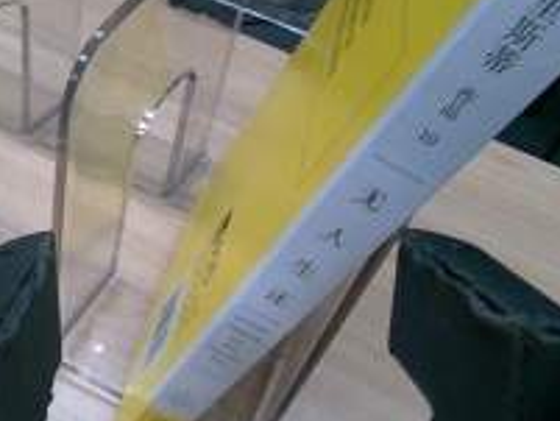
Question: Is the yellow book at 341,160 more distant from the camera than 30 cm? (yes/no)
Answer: no

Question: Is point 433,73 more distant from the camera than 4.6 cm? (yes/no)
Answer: yes

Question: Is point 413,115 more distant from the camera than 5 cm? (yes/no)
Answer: yes

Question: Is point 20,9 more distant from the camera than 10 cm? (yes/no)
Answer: yes

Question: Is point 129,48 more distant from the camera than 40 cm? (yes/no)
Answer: no

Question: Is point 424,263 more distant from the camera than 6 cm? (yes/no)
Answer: yes

